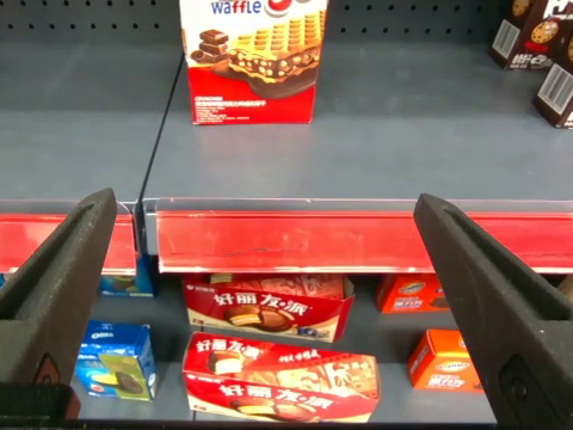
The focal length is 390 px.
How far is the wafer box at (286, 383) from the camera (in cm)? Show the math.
Actual span ≈ 24.5 cm
Edges: (183, 369), (378, 397)
Apparent span = √((378 - 183)² + (397 - 369)²) = 197 px
Distance = focal length × actual span / apparent span = 390 × 24.5 / 197 = 48.5 cm
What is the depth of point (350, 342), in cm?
63.1
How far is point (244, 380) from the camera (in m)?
0.49
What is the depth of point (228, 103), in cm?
32.0
